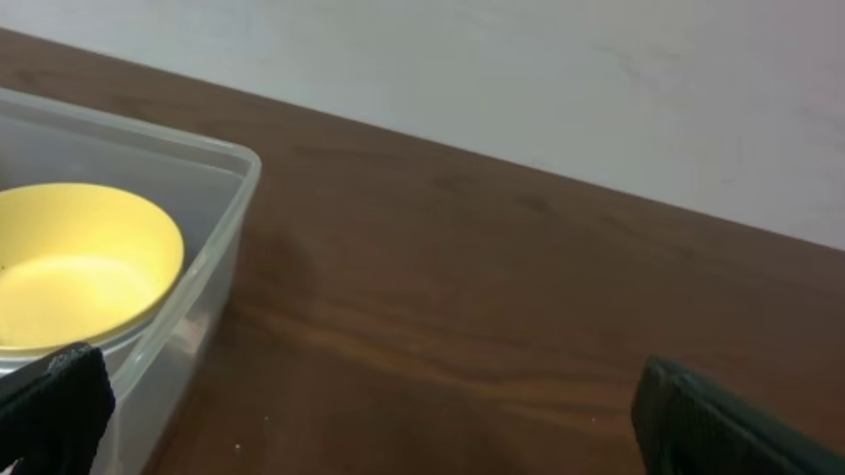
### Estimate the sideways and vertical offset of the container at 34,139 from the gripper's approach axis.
191 millimeters to the left; 31 millimeters down

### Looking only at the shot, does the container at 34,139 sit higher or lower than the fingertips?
higher

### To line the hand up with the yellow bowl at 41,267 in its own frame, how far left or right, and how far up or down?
169 millimeters to the left; 82 millimeters down

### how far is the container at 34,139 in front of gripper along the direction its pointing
227 millimeters

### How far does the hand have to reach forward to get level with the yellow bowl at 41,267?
171 millimeters

